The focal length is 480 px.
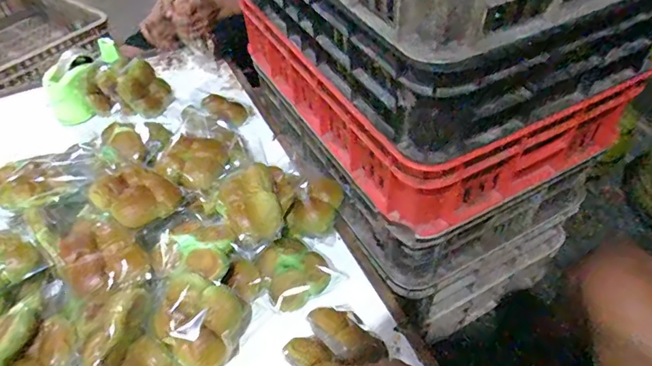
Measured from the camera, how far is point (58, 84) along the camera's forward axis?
1.006 metres

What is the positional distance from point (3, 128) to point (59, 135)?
0.177 meters

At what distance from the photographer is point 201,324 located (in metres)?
0.612

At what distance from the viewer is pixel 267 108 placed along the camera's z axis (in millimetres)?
1010

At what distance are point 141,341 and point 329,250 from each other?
0.299m

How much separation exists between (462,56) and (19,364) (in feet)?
2.075

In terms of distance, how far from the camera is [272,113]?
996mm

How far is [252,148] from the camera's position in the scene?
0.956 m

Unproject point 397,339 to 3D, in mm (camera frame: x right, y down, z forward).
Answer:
(97, 214, 659)

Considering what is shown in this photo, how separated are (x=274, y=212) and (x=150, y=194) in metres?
0.189

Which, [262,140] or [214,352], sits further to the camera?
[262,140]

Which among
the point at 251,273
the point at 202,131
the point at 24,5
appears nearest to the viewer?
the point at 251,273

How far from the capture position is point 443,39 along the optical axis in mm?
452

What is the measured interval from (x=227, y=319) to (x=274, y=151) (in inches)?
15.75

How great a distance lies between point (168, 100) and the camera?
3.370 feet

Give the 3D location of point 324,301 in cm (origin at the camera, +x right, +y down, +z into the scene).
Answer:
(-0.1, 16.8, 68.6)

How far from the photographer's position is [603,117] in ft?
2.124

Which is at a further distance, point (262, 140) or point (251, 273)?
point (262, 140)

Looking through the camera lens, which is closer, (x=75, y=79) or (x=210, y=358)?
(x=210, y=358)

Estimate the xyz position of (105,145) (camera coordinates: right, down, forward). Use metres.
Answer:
(-0.366, -0.062, 0.799)

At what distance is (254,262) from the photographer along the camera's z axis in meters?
0.707

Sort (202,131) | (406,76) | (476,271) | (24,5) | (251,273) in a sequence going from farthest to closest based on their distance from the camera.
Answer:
1. (24,5)
2. (202,131)
3. (476,271)
4. (251,273)
5. (406,76)

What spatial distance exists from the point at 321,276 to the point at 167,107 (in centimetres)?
54.5
